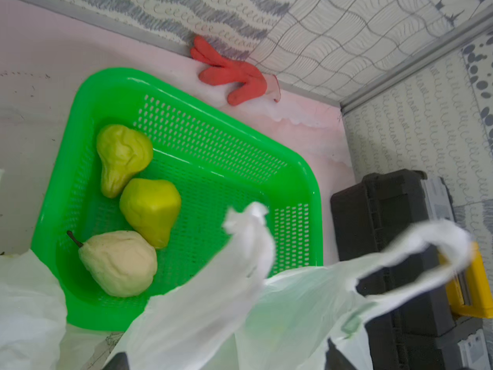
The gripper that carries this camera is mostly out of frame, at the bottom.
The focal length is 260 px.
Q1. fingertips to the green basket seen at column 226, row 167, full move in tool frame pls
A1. Left by 0.2 cm; down by 4.2 cm; forward by 36.6 cm

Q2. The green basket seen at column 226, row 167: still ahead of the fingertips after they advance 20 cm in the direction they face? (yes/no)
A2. Yes

